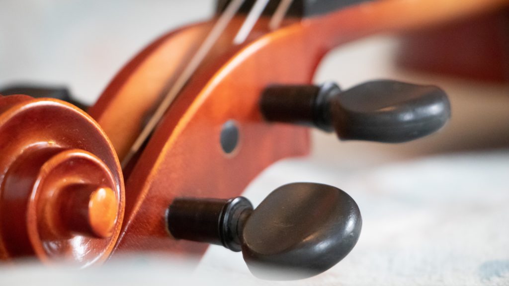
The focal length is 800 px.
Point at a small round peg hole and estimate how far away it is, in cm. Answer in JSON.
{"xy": [229, 136], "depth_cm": 17.8}
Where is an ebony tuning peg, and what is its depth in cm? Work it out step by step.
Position in the image: (275, 228)
Edges: (168, 222), (359, 233)
Size in pixels = √((359 - 168)² + (233 - 222)²) = 191 px
Actual size ≈ 3.2 cm
Distance = focal length × actual size / size in pixels = 800 × 3.2 / 191 = 13.4 cm
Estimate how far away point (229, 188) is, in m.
0.176
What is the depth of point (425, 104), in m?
0.148
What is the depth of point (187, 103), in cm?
16.6
